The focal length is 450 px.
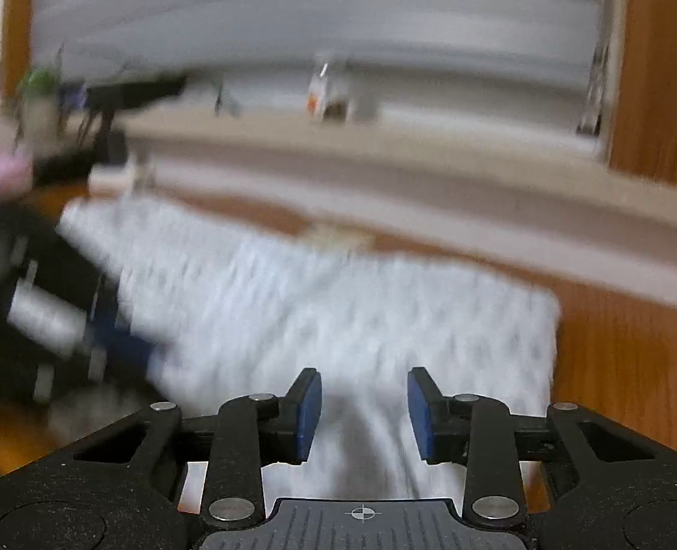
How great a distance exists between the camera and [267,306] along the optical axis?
320 mm

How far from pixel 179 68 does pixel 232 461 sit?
2.412ft

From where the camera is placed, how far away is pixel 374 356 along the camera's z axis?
26.1 cm

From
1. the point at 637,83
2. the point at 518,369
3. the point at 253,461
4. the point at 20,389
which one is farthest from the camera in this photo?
the point at 637,83

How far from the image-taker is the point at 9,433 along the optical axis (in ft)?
0.66

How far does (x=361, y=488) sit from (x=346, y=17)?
0.51 metres

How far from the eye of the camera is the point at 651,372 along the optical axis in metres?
0.26

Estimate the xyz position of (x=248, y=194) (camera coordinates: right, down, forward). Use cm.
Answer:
(-11.6, -10.3, 56.4)

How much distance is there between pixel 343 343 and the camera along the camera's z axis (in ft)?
0.91

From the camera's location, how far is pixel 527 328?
28.3 cm

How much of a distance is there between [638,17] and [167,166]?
0.62m

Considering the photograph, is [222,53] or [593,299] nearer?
[593,299]

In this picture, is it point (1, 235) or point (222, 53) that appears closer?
point (1, 235)

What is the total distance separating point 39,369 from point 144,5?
0.77m

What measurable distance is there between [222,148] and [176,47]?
25.2 centimetres

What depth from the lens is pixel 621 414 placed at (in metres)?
0.23

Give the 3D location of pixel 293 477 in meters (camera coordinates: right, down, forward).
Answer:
(-0.020, 0.086, 0.179)

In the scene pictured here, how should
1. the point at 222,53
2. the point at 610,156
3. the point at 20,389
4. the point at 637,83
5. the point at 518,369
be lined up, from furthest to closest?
the point at 222,53, the point at 610,156, the point at 637,83, the point at 518,369, the point at 20,389

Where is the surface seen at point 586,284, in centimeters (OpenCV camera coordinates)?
(23.8, 0.9, 38.9)

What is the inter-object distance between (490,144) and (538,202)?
73 mm

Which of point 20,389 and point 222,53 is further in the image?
point 222,53

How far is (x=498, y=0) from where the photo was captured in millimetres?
392

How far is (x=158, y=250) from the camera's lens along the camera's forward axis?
40.7 cm
